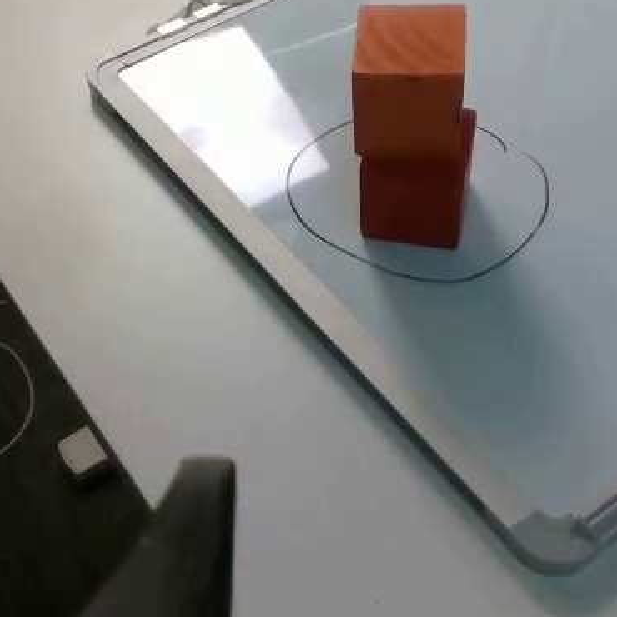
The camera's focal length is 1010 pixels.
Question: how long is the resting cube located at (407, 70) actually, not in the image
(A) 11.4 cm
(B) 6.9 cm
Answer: B

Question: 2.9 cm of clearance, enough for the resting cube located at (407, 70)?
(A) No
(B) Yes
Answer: A

